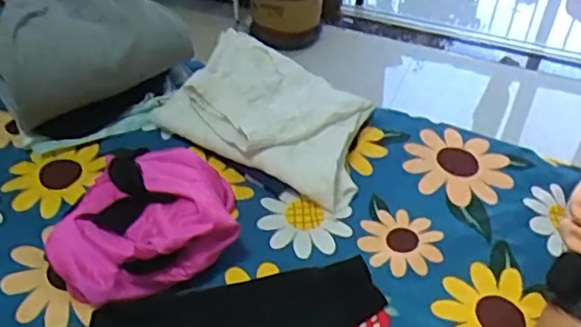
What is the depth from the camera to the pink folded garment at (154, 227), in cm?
73.0
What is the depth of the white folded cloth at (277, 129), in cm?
87.8
